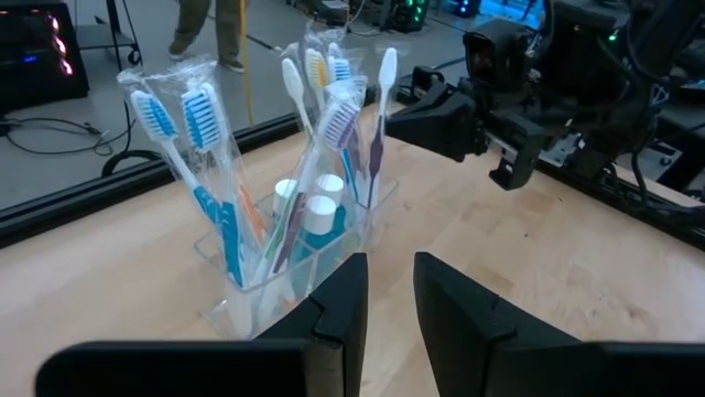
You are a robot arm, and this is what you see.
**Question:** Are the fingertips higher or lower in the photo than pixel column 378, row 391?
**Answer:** Higher.

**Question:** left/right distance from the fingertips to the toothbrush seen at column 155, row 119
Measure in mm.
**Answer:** Left: 123mm.

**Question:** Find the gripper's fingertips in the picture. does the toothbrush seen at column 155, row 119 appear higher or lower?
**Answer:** Higher.

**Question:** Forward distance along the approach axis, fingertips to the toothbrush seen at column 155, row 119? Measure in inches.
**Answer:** 4in.

